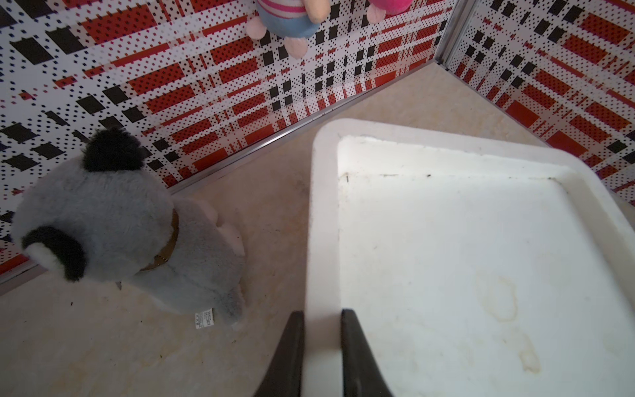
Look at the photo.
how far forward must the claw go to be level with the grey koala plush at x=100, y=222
0.096 meters
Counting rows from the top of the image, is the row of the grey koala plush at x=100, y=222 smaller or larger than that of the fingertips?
Smaller
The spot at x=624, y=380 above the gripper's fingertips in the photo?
No
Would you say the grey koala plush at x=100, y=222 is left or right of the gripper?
Left
